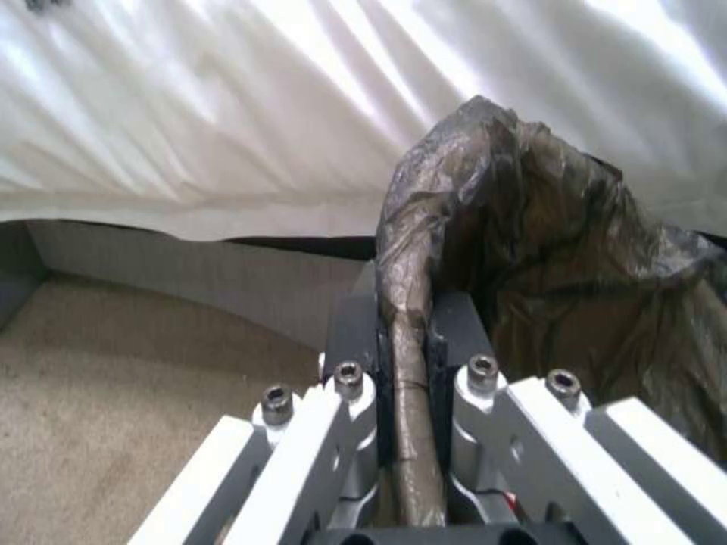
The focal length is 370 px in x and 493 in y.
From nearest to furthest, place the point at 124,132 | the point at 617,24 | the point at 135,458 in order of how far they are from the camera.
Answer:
the point at 617,24 < the point at 124,132 < the point at 135,458

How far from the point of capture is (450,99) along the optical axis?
29.8 centimetres

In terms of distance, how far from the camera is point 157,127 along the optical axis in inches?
13.09

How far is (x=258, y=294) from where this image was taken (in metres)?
0.610

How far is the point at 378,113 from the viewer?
307 millimetres

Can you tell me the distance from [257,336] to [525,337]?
1.741ft

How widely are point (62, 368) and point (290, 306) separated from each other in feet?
1.197

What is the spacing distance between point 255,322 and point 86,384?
0.260 meters

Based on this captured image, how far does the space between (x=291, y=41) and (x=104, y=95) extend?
181 millimetres

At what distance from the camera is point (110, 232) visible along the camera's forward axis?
61.5 centimetres

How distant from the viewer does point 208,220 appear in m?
0.373

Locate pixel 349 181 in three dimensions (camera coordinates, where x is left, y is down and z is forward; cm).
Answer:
(1.2, -6.4, 33.6)

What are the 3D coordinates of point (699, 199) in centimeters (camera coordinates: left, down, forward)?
(-28.4, -4.8, 30.6)

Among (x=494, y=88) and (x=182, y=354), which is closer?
(x=494, y=88)

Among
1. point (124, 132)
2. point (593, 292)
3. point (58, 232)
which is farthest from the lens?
point (58, 232)

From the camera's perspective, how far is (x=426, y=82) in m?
0.295

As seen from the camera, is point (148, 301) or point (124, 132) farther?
point (148, 301)

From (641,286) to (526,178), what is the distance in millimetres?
79

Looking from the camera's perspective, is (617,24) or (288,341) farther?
(288,341)

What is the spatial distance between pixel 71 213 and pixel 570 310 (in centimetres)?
50.4

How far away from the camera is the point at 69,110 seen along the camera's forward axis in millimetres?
335

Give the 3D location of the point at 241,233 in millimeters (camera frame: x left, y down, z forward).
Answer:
(124, -32, 378)

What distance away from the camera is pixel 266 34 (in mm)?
285
